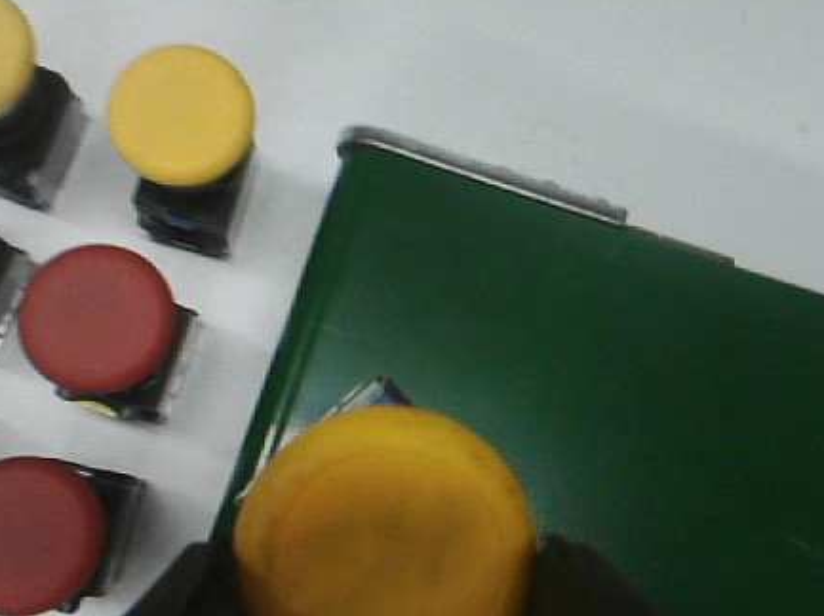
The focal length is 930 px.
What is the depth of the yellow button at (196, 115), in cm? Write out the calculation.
Real size ≈ 3.7 cm
Edges: (109, 115), (254, 115)
Size in pixels = 254 − 109 = 145 px
Distance = focal length × real size / size in pixels = 930 × 3.7 / 145 = 23.7 cm
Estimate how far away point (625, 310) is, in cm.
25.3
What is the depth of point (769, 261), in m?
0.334
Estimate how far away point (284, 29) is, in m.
0.328
